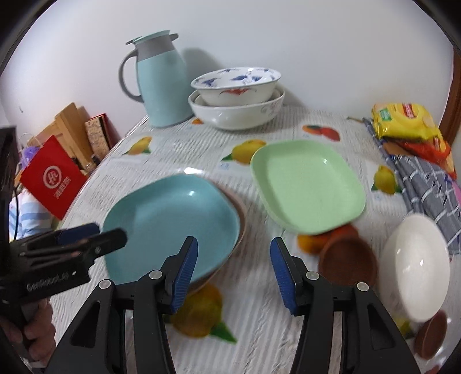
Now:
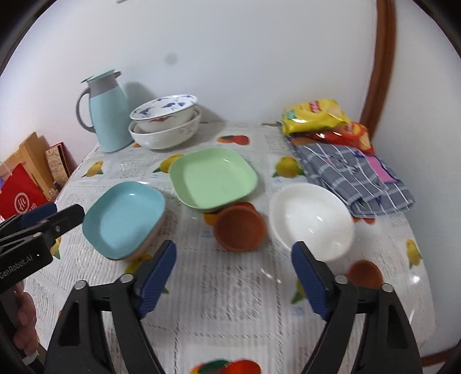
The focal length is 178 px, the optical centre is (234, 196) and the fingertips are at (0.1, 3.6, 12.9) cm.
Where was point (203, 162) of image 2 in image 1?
[293, 158]
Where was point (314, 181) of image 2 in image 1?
[414, 205]
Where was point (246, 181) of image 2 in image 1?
[352, 195]
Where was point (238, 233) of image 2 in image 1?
[349, 277]
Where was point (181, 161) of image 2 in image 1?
[264, 151]
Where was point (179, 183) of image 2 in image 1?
[263, 183]
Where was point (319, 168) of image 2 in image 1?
[423, 193]
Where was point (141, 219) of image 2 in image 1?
[206, 230]
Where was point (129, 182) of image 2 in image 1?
[186, 175]
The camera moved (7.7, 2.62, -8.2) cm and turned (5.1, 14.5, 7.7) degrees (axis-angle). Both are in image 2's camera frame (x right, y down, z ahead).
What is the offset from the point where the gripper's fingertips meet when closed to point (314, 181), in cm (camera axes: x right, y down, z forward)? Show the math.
Same point in image 1: (414, 205)
Lens distortion: too large to triangulate
Depth by eye ≈ 31.1 cm
Right of the camera ≈ 15.1 cm
Down from the camera ≈ -2.9 cm
Offset = (right, down, depth) - fingertips = (15.1, -2.9, 31.1) - (0.1, 3.6, 12.9) = (15.0, -6.5, 18.2) cm
Between the fingers? no
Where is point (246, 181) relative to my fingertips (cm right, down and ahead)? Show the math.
Same point in image 1: (352, 195)
Lens distortion: too large to triangulate
Depth by eye ≈ 33.1 cm
Right of the camera = (x - centre x) · depth / focal length = (246 - 234) · 33.1 / 178 = 2.2 cm
Down from the camera = (y - centre y) · depth / focal length = (181 - 196) · 33.1 / 178 = -2.8 cm
Offset = (right, down, depth) - fingertips = (2.2, -2.8, 33.1) - (0.1, 3.6, 12.9) = (2.1, -6.4, 20.2) cm
Between the fingers? no
